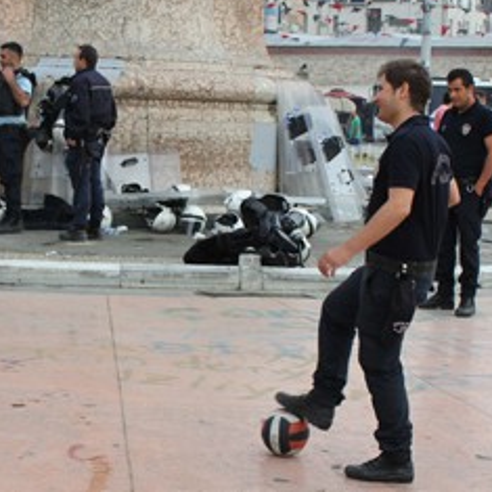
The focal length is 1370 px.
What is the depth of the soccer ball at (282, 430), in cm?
496.1
